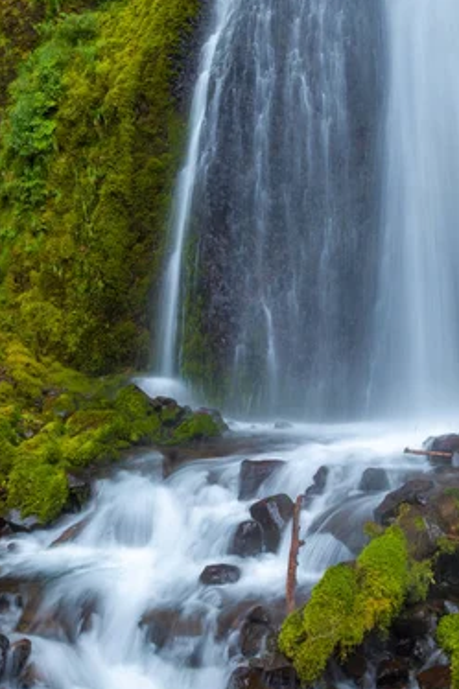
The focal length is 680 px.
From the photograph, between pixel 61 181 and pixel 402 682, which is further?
pixel 61 181

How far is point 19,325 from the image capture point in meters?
10.8

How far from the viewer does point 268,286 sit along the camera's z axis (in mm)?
10912

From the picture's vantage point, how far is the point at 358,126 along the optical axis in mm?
11052

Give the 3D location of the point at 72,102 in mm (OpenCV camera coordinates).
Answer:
(-2811, -4364, 12034)

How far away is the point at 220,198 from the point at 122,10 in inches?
194

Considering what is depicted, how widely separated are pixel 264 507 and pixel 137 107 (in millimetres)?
8158

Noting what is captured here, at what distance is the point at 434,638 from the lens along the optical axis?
4.25m

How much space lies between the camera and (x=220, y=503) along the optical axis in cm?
656

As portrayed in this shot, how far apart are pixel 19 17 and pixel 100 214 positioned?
18.4 ft

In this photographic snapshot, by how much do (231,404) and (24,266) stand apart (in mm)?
4146

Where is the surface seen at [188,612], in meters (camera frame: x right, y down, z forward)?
(-0.29, 1.97, 5.09)

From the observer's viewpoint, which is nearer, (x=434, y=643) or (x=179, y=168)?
(x=434, y=643)

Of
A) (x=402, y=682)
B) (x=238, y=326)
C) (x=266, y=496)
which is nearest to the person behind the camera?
(x=402, y=682)

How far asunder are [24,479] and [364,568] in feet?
12.3

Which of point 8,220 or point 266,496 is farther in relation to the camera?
point 8,220

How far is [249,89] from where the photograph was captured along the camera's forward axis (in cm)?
1142

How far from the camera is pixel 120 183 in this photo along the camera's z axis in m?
11.2

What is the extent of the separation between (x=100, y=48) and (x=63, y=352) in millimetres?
5949

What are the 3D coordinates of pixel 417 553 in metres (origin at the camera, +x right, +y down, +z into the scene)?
(1.28, 1.42, 4.63)

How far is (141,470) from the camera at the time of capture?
7.32m

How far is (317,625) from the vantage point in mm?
4188

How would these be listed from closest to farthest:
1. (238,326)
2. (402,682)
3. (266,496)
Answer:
(402,682) < (266,496) < (238,326)
